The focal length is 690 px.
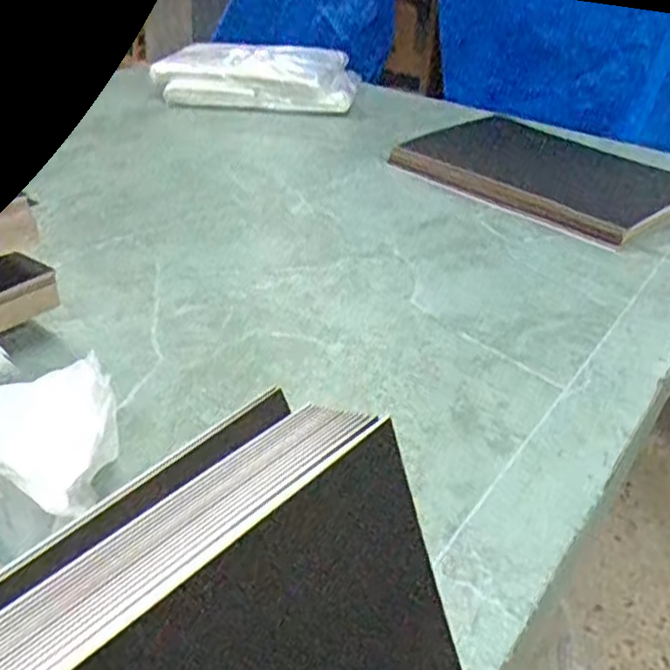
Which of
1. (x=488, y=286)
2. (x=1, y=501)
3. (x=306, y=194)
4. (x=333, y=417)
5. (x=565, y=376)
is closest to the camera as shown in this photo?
(x=333, y=417)

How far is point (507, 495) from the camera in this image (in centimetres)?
48.1

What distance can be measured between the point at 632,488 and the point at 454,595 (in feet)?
4.697

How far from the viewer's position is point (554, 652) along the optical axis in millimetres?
775

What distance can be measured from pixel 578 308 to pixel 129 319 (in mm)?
444

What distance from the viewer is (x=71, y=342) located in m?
0.631

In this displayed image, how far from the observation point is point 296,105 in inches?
51.41

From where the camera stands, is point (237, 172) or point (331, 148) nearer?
point (237, 172)

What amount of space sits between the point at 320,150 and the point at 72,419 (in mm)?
858

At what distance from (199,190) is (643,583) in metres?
1.201

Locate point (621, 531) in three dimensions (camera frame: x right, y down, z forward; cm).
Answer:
(63.8, 43.8, 153.9)

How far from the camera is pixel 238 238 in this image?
825 millimetres

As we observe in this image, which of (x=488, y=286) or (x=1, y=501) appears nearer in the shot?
(x=1, y=501)

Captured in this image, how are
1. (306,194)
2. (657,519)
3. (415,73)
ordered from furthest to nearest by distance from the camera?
(415,73) > (657,519) > (306,194)

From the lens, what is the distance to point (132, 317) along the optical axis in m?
0.666

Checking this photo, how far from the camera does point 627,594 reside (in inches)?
55.38

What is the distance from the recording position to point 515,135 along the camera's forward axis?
1.239 meters

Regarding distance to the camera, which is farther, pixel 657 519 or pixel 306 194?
pixel 657 519

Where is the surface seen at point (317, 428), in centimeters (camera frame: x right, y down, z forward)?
(-0.7, 3.8, 27.7)

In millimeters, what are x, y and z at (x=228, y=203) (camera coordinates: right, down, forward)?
(-141, -173, 910)

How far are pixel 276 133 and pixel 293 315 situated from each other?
0.664 m

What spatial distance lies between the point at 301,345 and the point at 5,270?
27.0cm

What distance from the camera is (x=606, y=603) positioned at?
1382 mm
